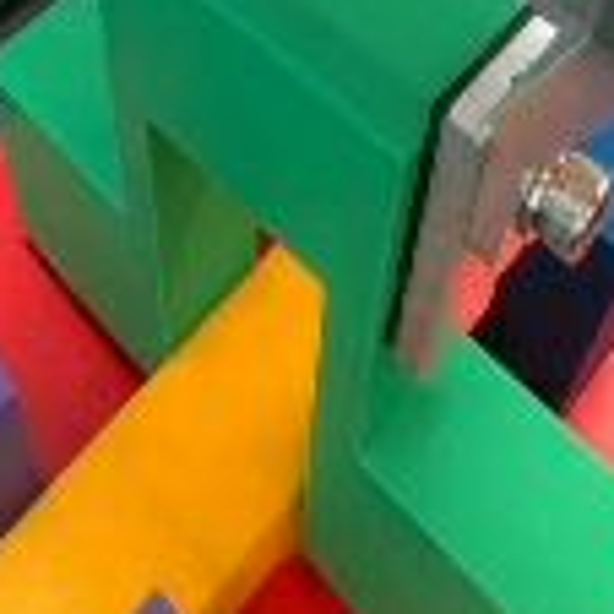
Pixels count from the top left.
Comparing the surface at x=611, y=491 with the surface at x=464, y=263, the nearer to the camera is the surface at x=464, y=263.
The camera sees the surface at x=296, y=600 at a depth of 19.9 cm.
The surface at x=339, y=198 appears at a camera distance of 12.3 cm.
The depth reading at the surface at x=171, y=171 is 16.6 cm.
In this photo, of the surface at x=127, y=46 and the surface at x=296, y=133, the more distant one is the surface at x=127, y=46.
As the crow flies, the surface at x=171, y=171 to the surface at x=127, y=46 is 2.4 cm.
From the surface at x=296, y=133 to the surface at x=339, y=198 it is 0.9 cm.
